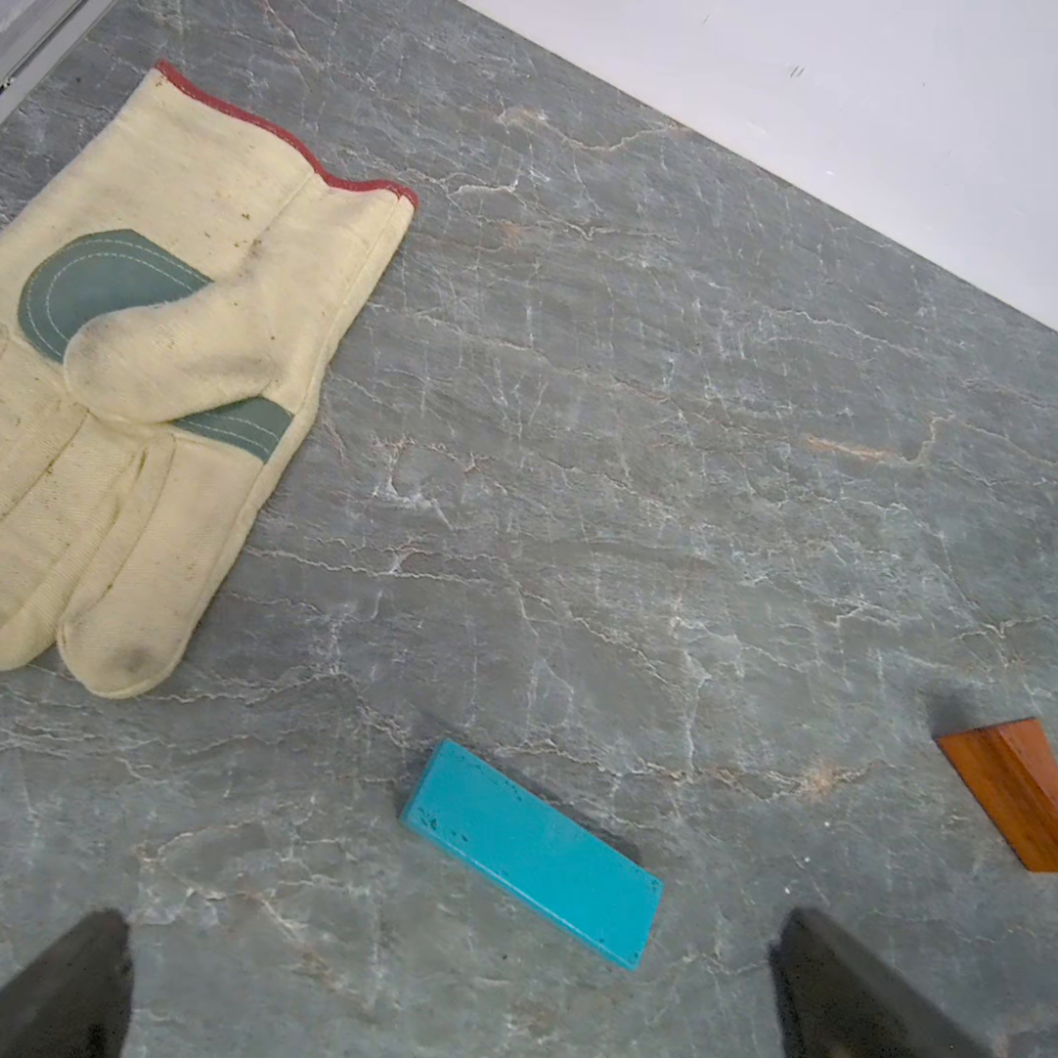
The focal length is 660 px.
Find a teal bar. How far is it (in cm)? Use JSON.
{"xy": [474, 813], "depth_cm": 22.1}
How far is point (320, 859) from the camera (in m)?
0.22
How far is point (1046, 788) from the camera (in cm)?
27.4
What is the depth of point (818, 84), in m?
0.41
